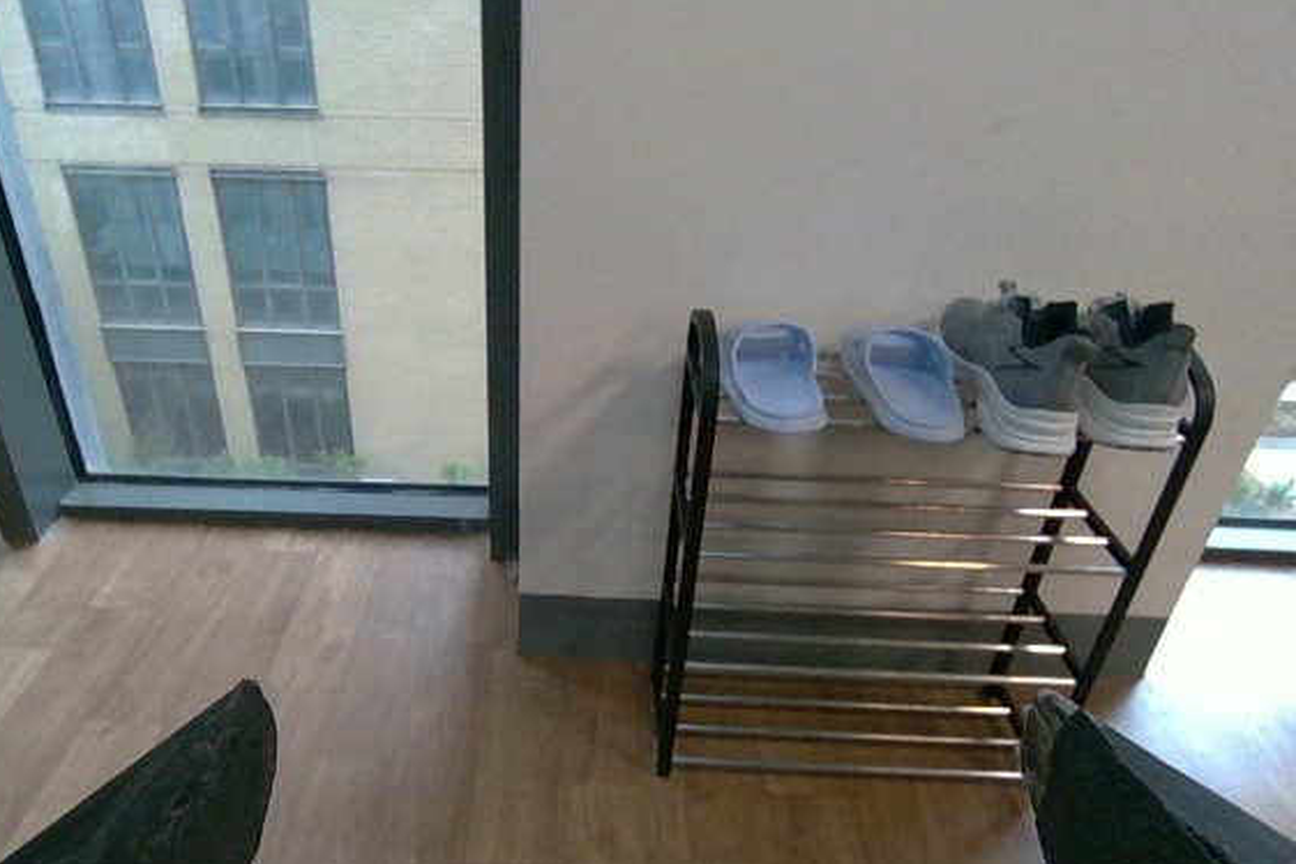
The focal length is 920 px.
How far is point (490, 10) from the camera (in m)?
1.044
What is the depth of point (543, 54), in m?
0.834
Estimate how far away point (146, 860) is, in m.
0.074
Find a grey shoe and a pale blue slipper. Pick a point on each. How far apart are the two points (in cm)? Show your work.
Grey shoe: pixel (1022, 353), depth ≈ 84.2 cm
Pale blue slipper: pixel (771, 358), depth ≈ 93.4 cm
Offset across the image ≈ 21.2 cm
Depth offset = 93.4 - 84.2 = 9.2 cm
Distance = sqrt(offset across the image^2 + depth offset^2) = sqrt(21.2^2 + 9.2^2) = 23.1 cm
